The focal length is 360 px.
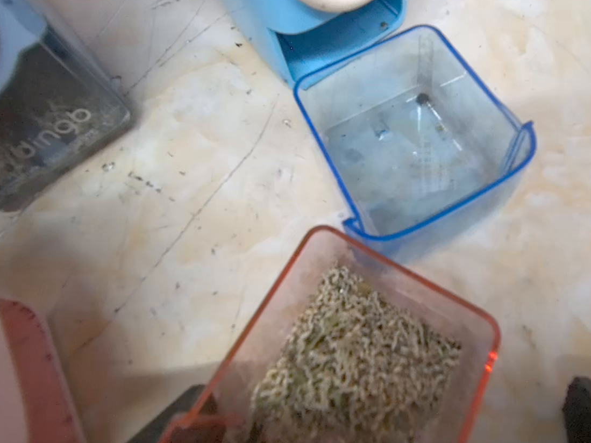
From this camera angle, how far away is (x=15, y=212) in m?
0.152

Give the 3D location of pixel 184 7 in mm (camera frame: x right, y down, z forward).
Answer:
(-47, -89, 173)

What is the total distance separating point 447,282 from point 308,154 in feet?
0.212

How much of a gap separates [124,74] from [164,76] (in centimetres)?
1.7

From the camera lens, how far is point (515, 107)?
120 mm

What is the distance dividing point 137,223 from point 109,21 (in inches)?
3.71

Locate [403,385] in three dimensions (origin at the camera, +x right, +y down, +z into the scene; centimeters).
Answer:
(3.1, 4.3, 9.9)

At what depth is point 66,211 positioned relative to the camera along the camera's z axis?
0.486ft

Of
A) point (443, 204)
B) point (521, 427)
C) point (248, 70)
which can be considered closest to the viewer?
point (521, 427)

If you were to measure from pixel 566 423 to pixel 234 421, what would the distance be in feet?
0.293

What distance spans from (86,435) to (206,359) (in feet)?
0.116

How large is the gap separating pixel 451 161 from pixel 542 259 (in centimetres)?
4.3

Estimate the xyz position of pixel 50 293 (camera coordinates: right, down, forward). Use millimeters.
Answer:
(-74, 21, 138)

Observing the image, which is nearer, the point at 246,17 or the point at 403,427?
the point at 403,427

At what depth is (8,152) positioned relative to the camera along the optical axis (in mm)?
134

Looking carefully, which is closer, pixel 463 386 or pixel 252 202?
pixel 463 386

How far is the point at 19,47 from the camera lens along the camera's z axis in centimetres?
11.4

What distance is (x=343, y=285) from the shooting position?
0.366 feet

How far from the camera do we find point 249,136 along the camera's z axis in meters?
0.142

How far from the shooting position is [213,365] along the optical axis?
11.8 cm

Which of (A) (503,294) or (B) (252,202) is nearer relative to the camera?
(A) (503,294)

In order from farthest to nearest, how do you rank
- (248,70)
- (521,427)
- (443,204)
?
(248,70)
(443,204)
(521,427)

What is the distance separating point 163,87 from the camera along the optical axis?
0.159 metres
